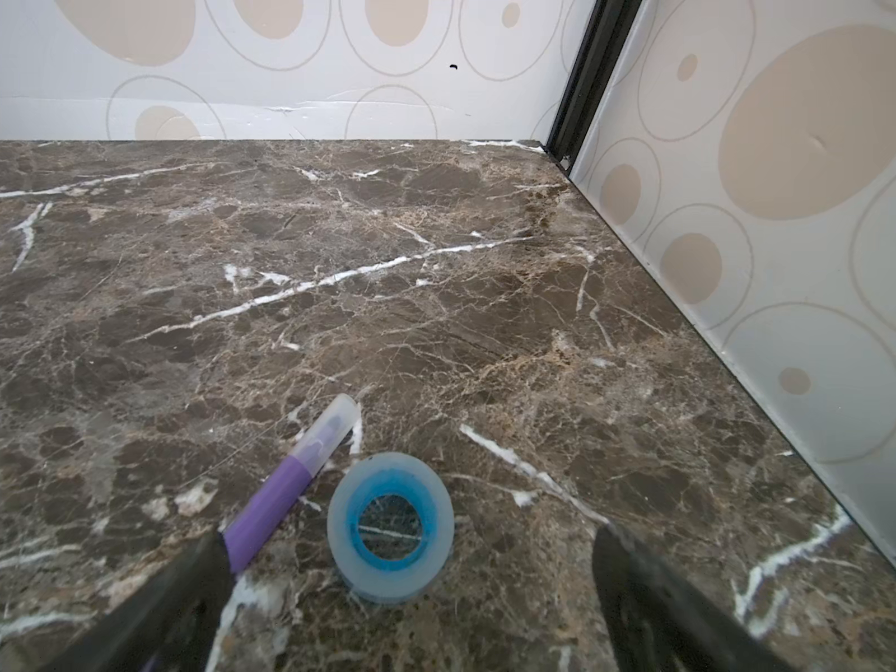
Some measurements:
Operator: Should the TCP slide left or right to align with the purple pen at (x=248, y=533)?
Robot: From what I can see, left.
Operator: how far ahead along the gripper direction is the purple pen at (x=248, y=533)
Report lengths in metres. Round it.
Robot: Approximately 0.03 metres.
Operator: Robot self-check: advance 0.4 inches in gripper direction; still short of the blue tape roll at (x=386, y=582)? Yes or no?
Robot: yes
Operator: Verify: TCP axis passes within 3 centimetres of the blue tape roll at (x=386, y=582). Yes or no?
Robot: no
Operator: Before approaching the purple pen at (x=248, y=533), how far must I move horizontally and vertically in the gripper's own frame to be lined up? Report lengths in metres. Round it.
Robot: Move the gripper 0.06 metres to the left and 0.04 metres down.
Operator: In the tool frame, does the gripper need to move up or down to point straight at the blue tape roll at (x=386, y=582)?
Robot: Move down.
